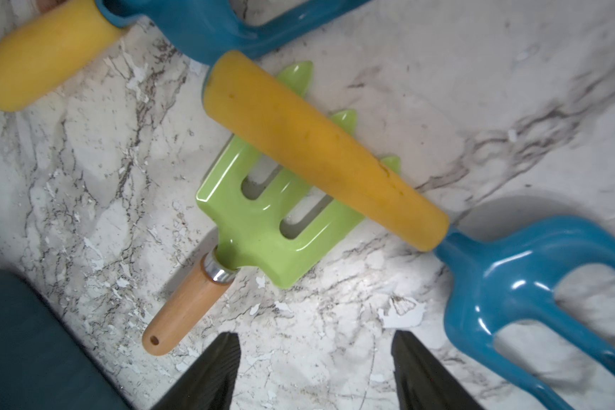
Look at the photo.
Pushing the green fork located at column 260, row 226 to the yellow handle located at column 320, row 155 moves it, in depth from the camera, closer
the on-screen vertical direction for getting the yellow handle located at column 320, row 155 to the green fork located at column 260, row 226 is down
Compared with the jaws, the green fork located at column 260, row 226 is further to the left in the image.
